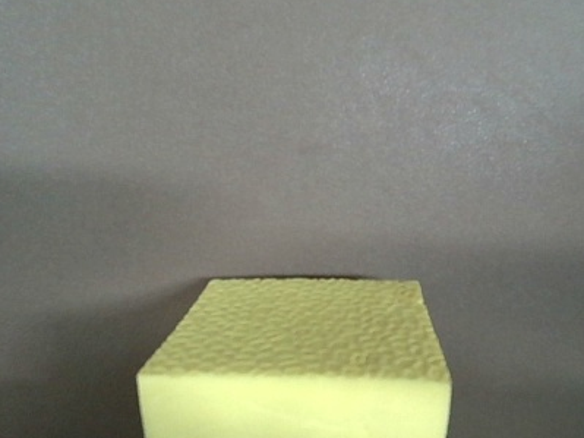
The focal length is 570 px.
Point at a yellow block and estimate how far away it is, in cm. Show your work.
Pixel: (296, 397)
Opposite edges: (144, 421), (447, 421)
Size in the image = 447 - 144 = 303 px
Actual size: about 6.0 cm
Depth = focal length * actual size / size in the image = 570 * 6.0 / 303 = 11.3 cm
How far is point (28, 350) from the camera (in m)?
0.162
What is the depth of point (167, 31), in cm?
16.1
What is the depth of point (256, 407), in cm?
11.0
